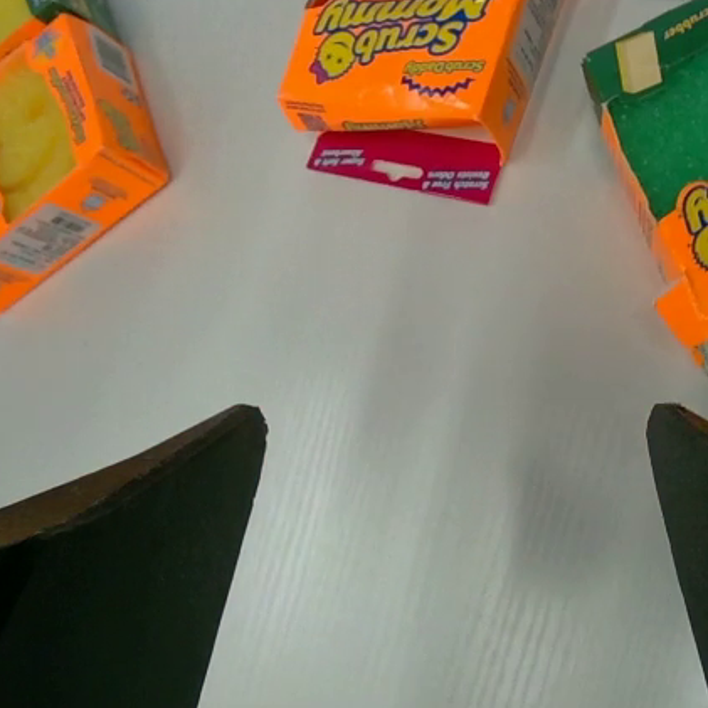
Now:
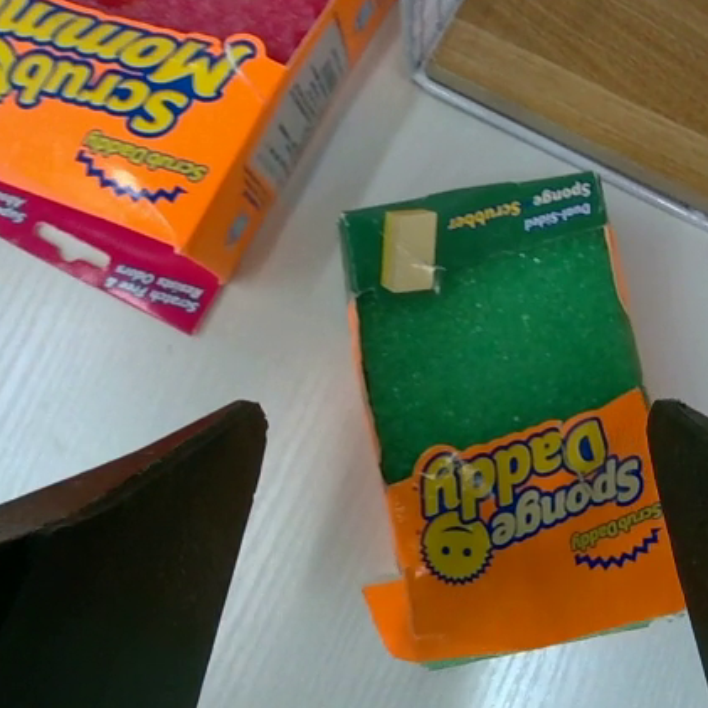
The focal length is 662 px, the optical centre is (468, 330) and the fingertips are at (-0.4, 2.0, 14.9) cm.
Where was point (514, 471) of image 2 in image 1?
out of view
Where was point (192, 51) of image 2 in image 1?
out of view
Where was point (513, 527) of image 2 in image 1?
out of view
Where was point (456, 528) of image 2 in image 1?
out of view
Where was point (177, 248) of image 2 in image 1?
[475, 116]
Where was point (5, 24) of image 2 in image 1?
[346, 22]
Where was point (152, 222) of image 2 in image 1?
[455, 107]
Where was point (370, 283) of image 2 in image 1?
[614, 92]
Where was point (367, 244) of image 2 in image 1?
[606, 67]
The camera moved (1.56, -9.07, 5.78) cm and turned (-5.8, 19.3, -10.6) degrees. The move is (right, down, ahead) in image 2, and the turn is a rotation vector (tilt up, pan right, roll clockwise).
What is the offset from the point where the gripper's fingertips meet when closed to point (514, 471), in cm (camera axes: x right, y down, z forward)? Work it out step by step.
Same point in image 1: out of view, so can't triangulate
Depth ≈ 16.1 cm
Right of the camera = (x − centre x) × depth ÷ focal length = (514 − 468) × 16.1 ÷ 662 = 1.1 cm
Down from the camera = (y − centre y) × depth ÷ focal length = (471 − 330) × 16.1 ÷ 662 = 3.4 cm
Offset = (right, down, depth) − fingertips = (1.1, 3.4, 16.1) − (-0.4, 2.0, 14.9) = (1.5, 1.4, 1.2) cm
Would closing now pinch that exact spot? no
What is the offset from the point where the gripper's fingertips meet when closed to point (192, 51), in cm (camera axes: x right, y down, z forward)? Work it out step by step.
Same point in image 1: out of view, so can't triangulate
Depth ≈ 18.3 cm
Right of the camera = (x − centre x) × depth ÷ focal length = (192 − 468) × 18.3 ÷ 662 = -7.6 cm
Down from the camera = (y − centre y) × depth ÷ focal length = (51 − 330) × 18.3 ÷ 662 = -7.7 cm
Offset = (right, down, depth) − fingertips = (-7.6, -7.7, 18.3) − (-0.4, 2.0, 14.9) = (-7.2, -9.7, 3.4) cm
Would closing now pinch that exact spot? no
